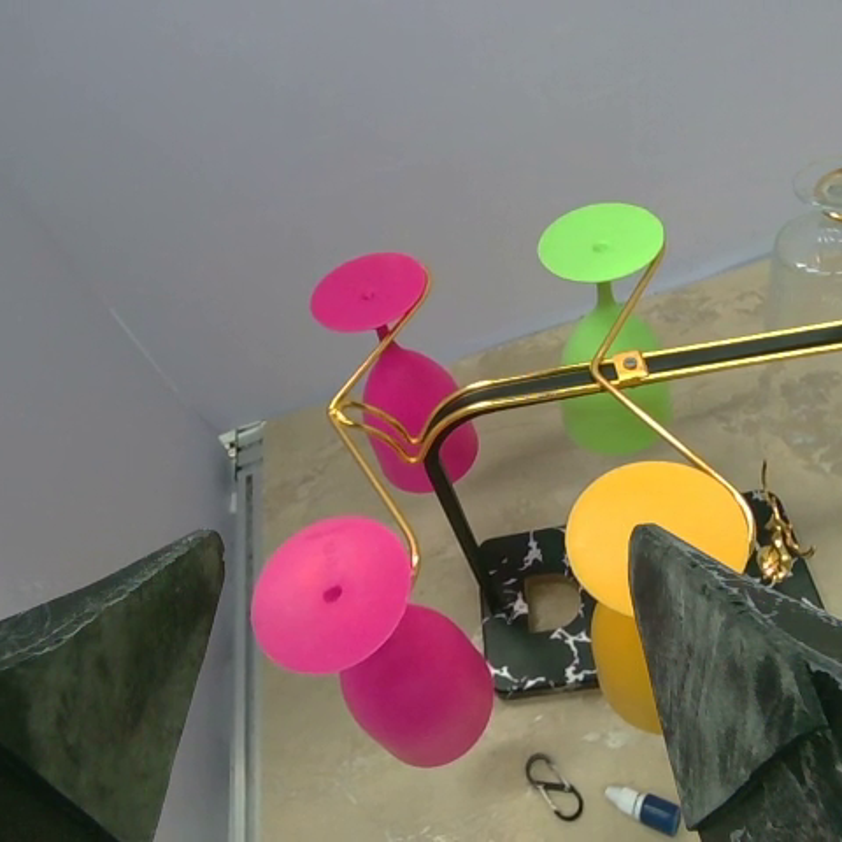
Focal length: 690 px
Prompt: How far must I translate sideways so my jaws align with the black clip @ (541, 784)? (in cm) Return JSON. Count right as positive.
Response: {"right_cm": 6.8}

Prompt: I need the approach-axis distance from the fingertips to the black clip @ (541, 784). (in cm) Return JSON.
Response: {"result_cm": 6.1}

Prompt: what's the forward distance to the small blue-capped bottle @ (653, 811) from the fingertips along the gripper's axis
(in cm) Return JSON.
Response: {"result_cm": 3.5}

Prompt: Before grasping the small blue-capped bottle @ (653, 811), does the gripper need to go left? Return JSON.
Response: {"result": false}

